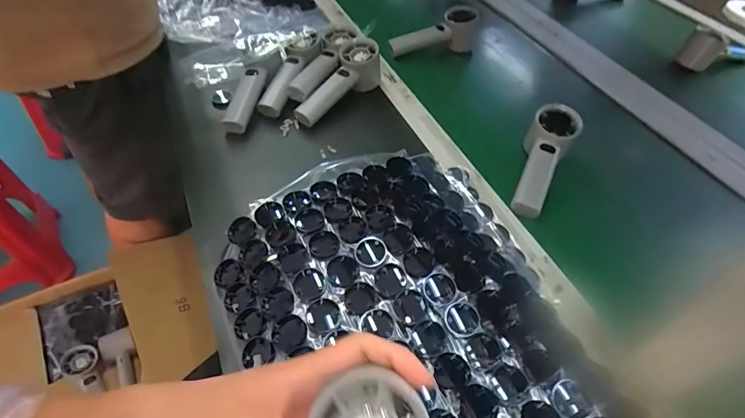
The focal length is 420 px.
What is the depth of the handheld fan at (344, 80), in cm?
60.8
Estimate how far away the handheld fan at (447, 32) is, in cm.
71.3
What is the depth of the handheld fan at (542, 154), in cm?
51.6
